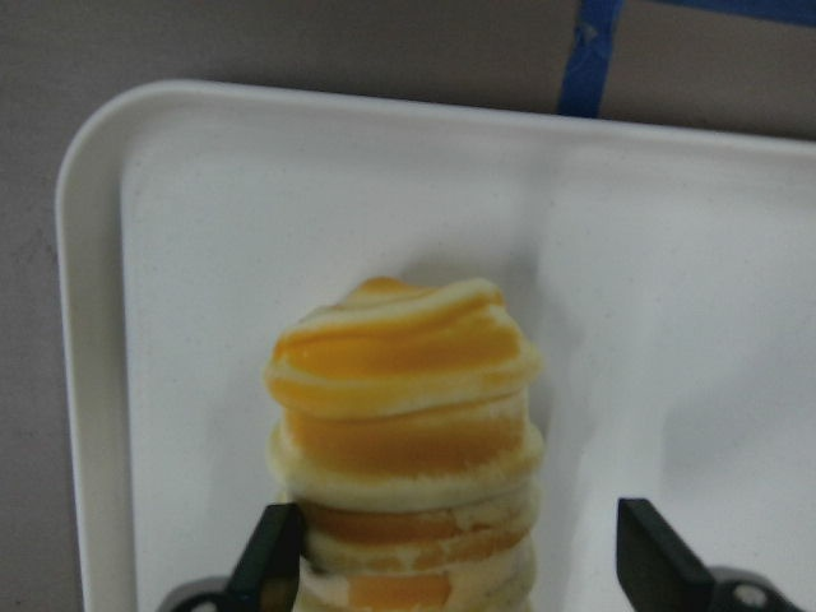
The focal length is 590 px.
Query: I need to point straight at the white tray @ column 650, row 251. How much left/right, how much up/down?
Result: The move is 48 mm right and 73 mm up.
